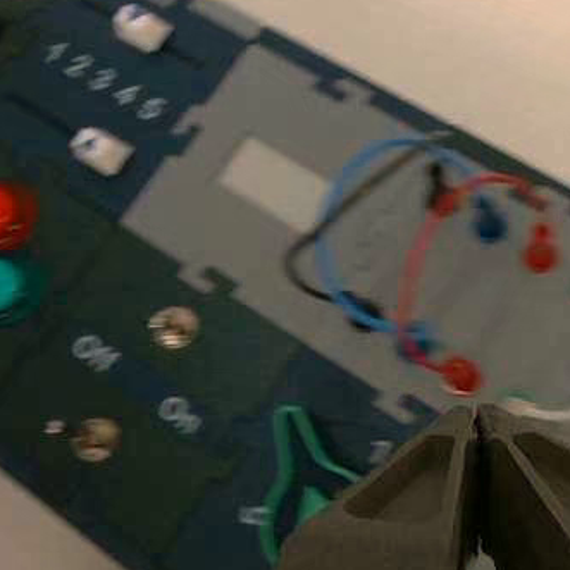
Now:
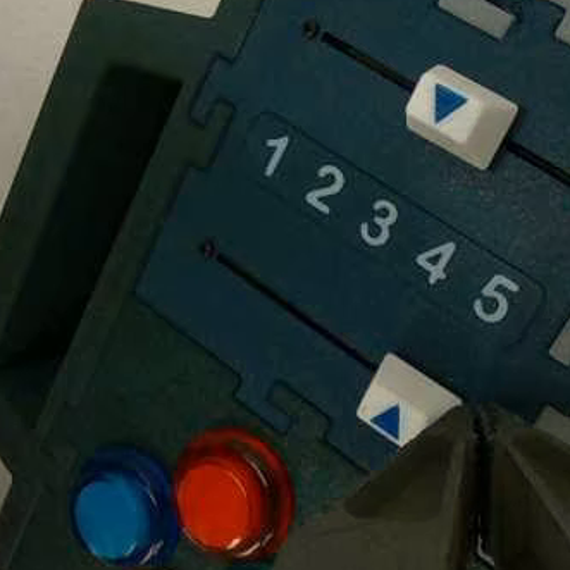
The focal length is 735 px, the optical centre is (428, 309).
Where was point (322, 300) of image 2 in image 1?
[68, 114]
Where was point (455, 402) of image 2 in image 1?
[125, 148]
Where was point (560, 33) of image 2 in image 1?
[189, 6]
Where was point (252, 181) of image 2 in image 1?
[42, 63]
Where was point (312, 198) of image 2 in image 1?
[72, 70]
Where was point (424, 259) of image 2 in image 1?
[123, 93]
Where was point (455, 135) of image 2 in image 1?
[136, 26]
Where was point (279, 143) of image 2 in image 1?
[59, 46]
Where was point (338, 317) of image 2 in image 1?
[75, 121]
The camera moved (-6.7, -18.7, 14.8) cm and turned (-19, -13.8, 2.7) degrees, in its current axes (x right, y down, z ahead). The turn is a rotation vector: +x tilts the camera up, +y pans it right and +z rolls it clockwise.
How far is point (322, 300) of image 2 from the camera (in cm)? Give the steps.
In image 1: (68, 114)
Lens distortion: small
Corrected for the turn = (68, 114) rotated by (19, 13.8, -2.7) degrees = (218, -135)
Shift in y = -135 - 300 = -435 px
Pixels from centre = -135 - 309 = -444 px
Depth = (focal length * move down - pixels from centre * move ahead) / shift = (735 * (-18.7) - (-444) * 14.8) / (-435) = (-13744.5 - (-6571.2)) / (-435) = -7173.3 / (-435) = 16.5 cm
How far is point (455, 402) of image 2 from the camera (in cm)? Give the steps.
In image 1: (125, 148)
Lens distortion: small
Corrected for the turn = (125, 148) rotated by (19, 13.8, -2.7) degrees = (279, -104)
Shift in y = -104 - 402 = -506 px
Pixels from centre = -104 - 309 = -413 px
Depth = (focal length * move down - pixels from centre * move ahead) / shift = (735 * (-18.7) - (-413) * 14.8) / (-506) = (-13744.5 - (-6112.4)) / (-506) = -7632.1 / (-506) = 15.1 cm
